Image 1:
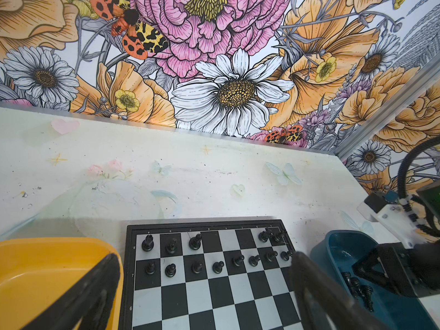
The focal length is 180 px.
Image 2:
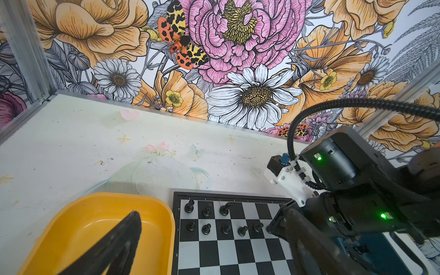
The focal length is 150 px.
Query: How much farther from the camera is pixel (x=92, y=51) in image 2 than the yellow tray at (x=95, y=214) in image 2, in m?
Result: 0.163
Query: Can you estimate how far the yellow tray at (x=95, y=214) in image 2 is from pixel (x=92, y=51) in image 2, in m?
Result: 0.394
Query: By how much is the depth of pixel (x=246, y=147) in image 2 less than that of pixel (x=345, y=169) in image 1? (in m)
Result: 0.203
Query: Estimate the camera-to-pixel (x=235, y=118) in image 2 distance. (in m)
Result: 0.614
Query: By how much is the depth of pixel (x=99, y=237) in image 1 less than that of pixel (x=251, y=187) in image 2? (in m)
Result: 0.148
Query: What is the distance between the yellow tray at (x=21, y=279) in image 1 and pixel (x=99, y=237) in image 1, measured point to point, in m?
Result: 0.093
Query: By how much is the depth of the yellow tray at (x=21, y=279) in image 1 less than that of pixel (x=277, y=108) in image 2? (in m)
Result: 0.389
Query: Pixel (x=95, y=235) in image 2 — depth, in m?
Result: 0.252
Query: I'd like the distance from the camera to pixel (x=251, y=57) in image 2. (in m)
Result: 0.469
